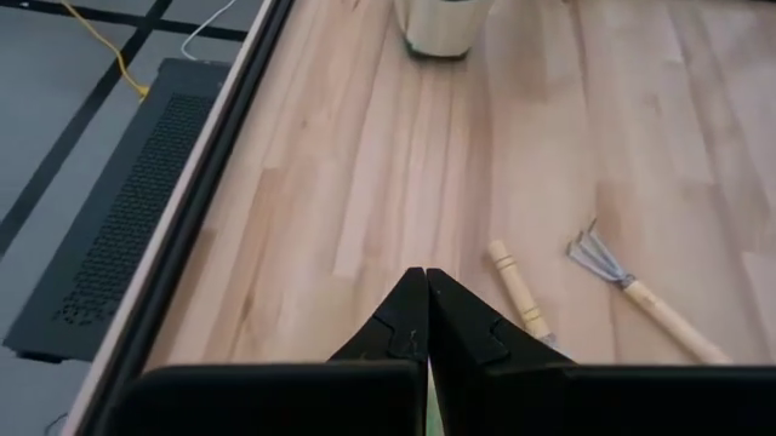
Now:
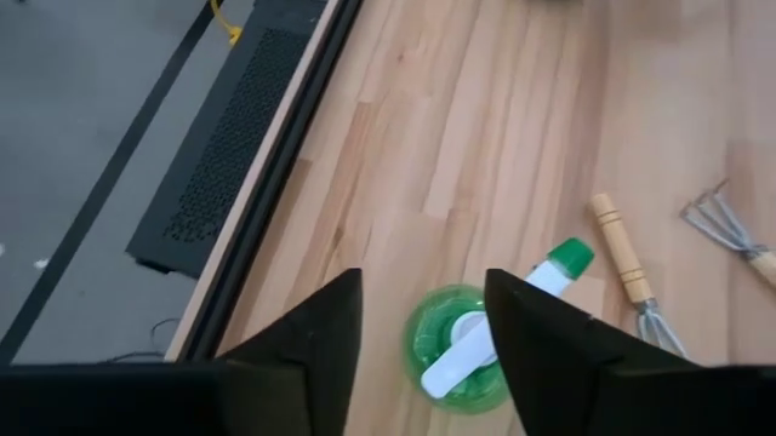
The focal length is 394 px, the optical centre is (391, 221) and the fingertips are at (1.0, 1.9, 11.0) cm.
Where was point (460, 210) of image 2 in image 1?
[368, 268]
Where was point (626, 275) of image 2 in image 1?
[526, 315]
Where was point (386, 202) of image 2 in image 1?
[295, 268]
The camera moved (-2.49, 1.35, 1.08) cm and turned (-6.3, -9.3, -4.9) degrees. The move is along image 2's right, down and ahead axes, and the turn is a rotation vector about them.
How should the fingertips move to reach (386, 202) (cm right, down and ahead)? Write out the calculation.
Same point in image 1: (295, 268)
Lens distortion: small
Without the rotation = (295, 268) rotated by (6.3, 9.3, 4.9) degrees = (359, 218)
Shift in x = 359 - 386 = -27 px
Pixels from centre = 359 - 391 = -32 px
Depth = (focal length * move right - pixels from centre * move ahead) / shift = (394 * (-2.49) - (-32) * 1.08) / (-27) = (-981.06 - (-34.56)) / (-27) = -946.5 / (-27) = 35.1 cm
Right of the camera = (x - centre x) * depth / focal length = (386 - 391) * 35.1 / 394 = -0.4 cm
Down from the camera = (y - centre y) * depth / focal length = (202 - 221) * 35.1 / 394 = -1.7 cm
From the fingertips = (right, down, depth) - fingertips = (-0.4, -1.7, 35.1) - (1.0, 1.9, 11.0) = (-1.4, -3.6, 24.1) cm
Would the fingertips close on that exact spot? no
